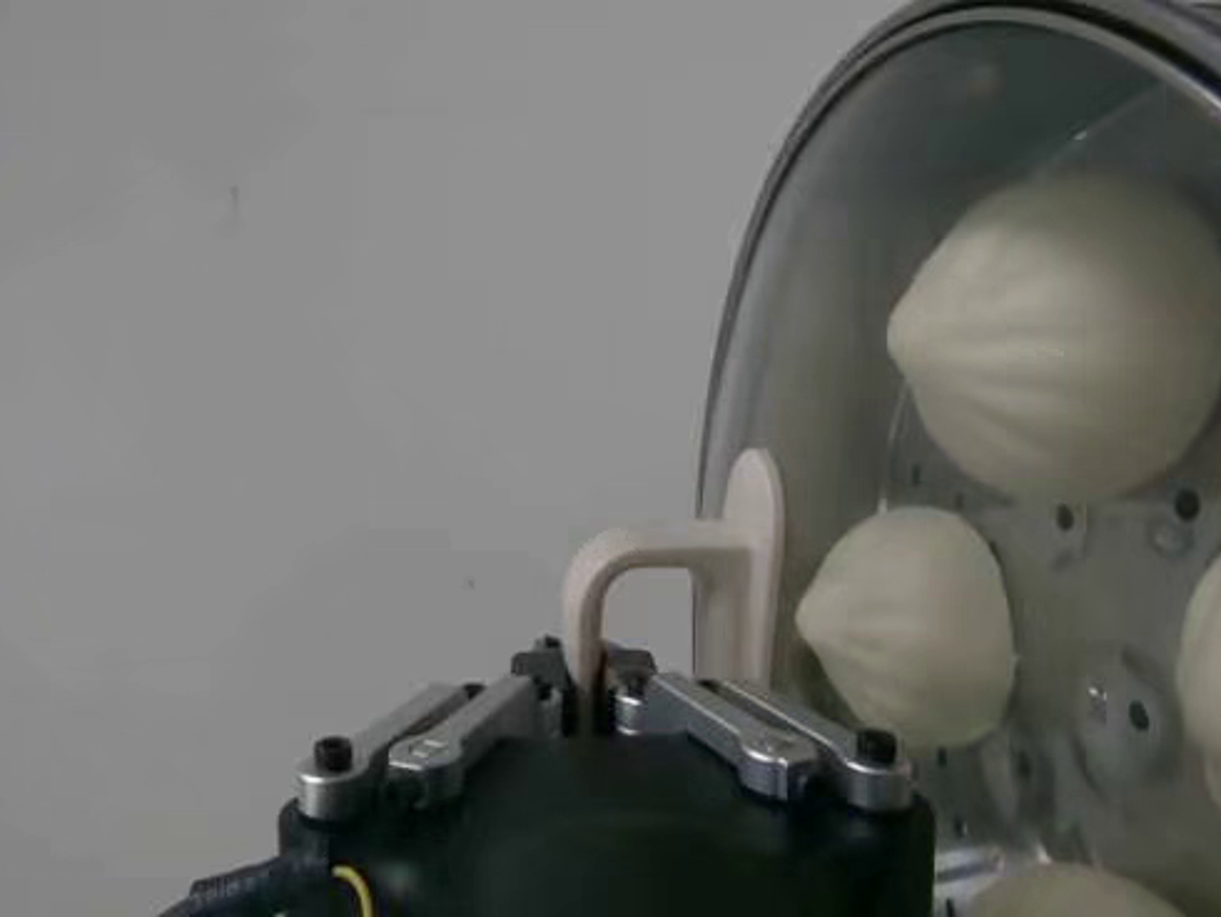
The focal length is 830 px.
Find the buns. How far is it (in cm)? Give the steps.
Position in the image: (1065, 330)
Opposite edges: (958, 222), (1186, 449)
Size in the image = sqrt((1186 - 958)**2 + (449 - 222)**2) = 322 px
Physical size ~ 7.3 cm
Depth = focal length * physical size / size in the image = 830 * 7.3 / 322 = 18.8 cm
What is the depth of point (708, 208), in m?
0.477
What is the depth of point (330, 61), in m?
0.459
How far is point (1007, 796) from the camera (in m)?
0.252
